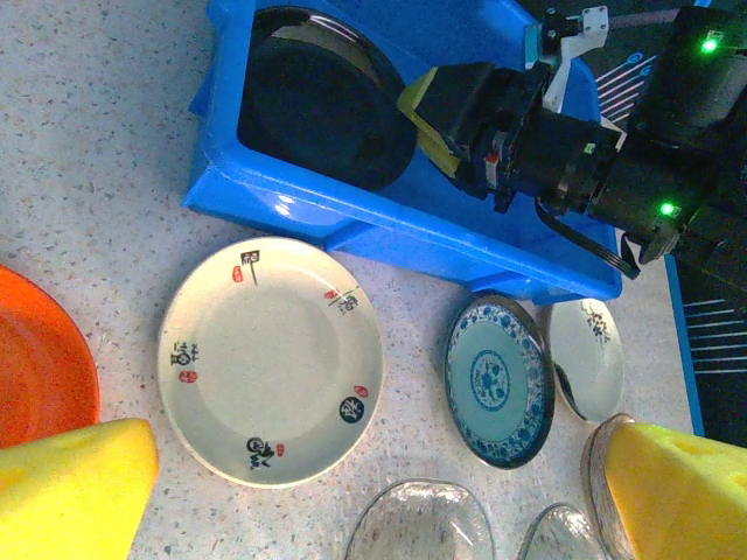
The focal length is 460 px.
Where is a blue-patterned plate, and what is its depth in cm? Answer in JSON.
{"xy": [498, 364], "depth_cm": 41.9}
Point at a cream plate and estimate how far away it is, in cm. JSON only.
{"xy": [271, 355], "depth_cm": 29.0}
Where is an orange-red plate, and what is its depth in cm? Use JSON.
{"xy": [48, 368], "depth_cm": 21.2}
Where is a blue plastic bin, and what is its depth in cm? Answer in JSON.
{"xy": [418, 224], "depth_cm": 25.7}
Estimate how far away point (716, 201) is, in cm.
24.1
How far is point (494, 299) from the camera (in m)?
0.415
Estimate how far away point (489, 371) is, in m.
0.410
